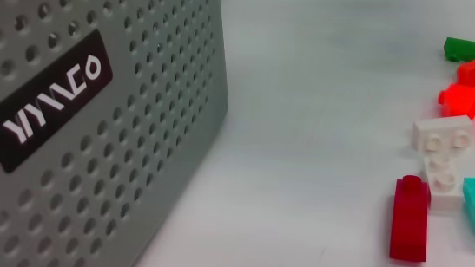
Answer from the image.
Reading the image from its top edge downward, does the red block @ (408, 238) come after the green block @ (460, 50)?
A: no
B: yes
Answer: B
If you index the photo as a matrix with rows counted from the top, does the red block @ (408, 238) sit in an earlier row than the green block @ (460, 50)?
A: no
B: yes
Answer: A
